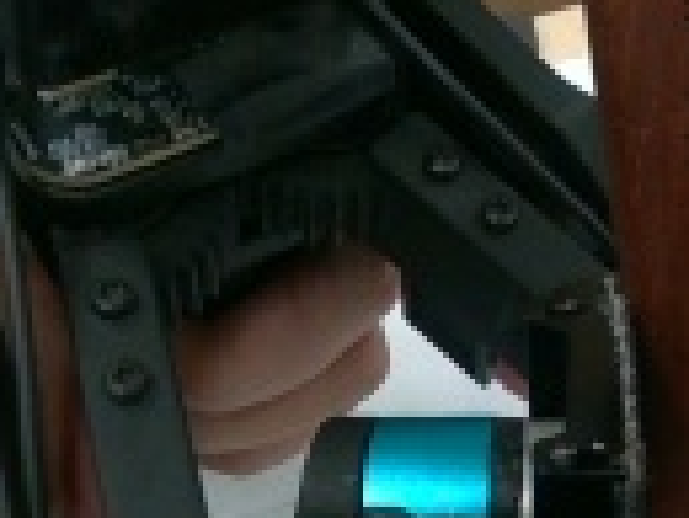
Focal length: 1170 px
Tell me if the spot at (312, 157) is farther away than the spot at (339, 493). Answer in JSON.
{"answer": true}
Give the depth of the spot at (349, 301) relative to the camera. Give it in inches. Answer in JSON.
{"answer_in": 7.5}
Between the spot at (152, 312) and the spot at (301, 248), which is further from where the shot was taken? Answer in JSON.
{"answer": "spot at (301, 248)"}
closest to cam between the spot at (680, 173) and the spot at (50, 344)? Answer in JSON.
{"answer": "spot at (680, 173)"}
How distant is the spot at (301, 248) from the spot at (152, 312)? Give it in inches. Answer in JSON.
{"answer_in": 1.9}
